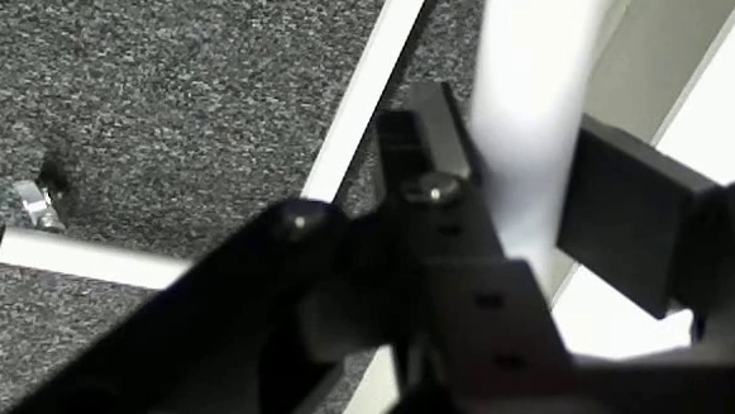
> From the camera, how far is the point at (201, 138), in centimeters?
about 100.5 cm
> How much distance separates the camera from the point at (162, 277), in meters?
about 1.062 m
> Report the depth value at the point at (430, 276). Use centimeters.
about 10.6 cm
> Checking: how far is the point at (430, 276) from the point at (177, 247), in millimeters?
about 1005 mm
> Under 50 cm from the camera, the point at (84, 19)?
no
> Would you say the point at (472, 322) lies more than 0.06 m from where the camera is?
yes
